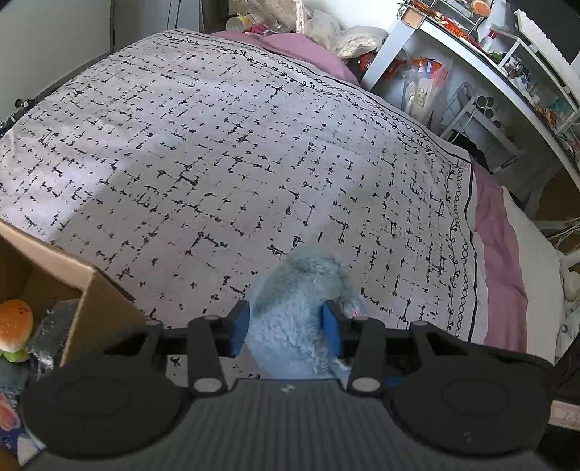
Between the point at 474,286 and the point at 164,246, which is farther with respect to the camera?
the point at 474,286

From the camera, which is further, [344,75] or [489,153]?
[489,153]

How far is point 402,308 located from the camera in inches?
10.19

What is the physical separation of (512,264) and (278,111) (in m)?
0.460

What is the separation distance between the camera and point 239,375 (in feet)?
0.611

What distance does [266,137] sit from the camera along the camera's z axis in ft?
1.077

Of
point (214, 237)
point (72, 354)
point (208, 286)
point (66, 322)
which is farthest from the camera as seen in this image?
point (214, 237)

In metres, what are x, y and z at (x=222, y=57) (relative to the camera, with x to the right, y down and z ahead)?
(-0.121, -0.344, 0.407)

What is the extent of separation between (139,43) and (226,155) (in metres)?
0.416

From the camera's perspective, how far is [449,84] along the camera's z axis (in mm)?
653

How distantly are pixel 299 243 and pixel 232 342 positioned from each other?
0.551 feet

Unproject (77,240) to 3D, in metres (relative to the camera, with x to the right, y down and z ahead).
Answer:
(-0.202, -0.001, 0.203)

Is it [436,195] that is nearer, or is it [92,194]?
[92,194]

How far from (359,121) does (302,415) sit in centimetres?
44.1

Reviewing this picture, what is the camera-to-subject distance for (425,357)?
0.220 ft

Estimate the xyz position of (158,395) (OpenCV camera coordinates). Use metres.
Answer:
(-0.031, 0.037, 0.051)

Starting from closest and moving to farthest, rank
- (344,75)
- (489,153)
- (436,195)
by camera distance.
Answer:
(436,195) → (344,75) → (489,153)

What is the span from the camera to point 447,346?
2.97 inches

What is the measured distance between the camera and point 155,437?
3.9 cm

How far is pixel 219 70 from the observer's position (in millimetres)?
387

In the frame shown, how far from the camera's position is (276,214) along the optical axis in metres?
0.266

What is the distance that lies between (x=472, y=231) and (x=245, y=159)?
1.283 feet

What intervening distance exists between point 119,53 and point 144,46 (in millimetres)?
55
